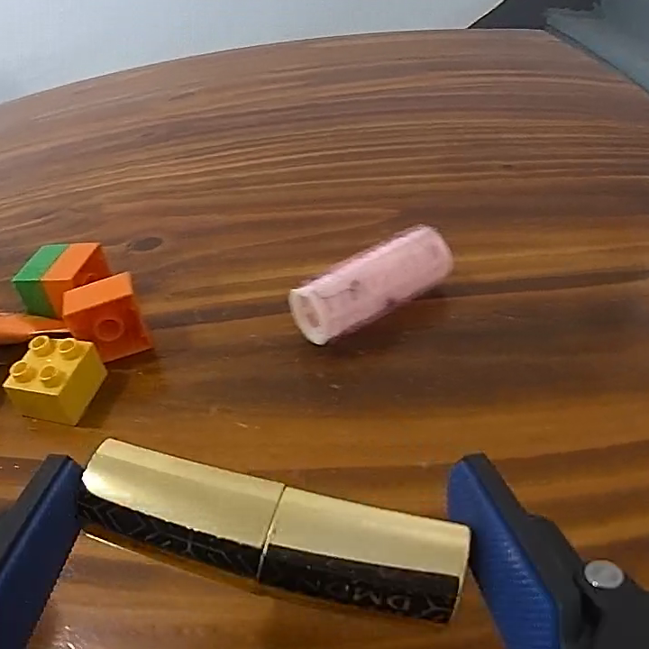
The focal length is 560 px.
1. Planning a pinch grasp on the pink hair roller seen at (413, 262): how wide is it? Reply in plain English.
The pink hair roller seen at (413, 262) is approximately 2.6 centimeters in width.
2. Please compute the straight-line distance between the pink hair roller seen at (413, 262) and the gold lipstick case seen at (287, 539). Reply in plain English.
The real-world distance between the pink hair roller seen at (413, 262) and the gold lipstick case seen at (287, 539) is approximately 15.6 centimeters.
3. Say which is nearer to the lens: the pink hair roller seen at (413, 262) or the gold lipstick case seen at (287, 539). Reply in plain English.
The nearer to the camera, of the pink hair roller seen at (413, 262) and the gold lipstick case seen at (287, 539), is the gold lipstick case.
